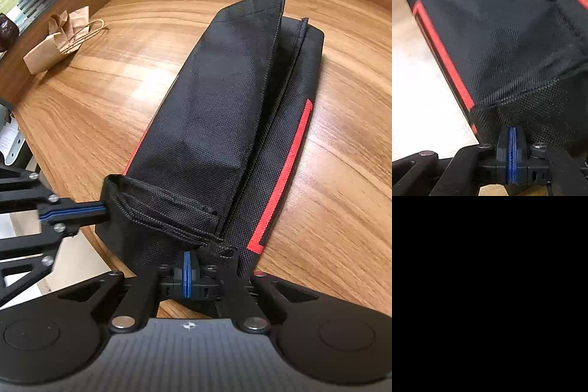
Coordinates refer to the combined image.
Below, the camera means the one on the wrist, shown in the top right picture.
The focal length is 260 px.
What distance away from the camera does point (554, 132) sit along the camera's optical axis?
0.148 m

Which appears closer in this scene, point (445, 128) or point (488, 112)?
point (488, 112)

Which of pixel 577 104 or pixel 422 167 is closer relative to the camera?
pixel 422 167

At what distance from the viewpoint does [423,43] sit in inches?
9.19

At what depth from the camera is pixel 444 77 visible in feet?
0.704

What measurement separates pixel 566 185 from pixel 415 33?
20.9 centimetres

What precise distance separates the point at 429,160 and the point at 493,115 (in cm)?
5.6

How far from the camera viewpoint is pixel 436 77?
0.217 m

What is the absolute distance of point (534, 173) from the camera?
0.098 meters

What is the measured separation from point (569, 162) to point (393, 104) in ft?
0.544

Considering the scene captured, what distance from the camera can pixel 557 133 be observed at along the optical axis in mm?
148

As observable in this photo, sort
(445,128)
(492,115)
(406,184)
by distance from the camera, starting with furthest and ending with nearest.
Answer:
(445,128) → (492,115) → (406,184)

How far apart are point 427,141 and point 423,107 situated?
2.9 cm

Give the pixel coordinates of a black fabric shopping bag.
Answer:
(503, 4)

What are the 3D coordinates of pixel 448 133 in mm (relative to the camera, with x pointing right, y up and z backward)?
(-31, -27, -195)

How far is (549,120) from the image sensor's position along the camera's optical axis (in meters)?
0.147

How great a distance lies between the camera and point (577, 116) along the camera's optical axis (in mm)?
150

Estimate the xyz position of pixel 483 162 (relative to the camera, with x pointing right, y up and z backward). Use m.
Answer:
(-0.003, -0.025, -0.103)
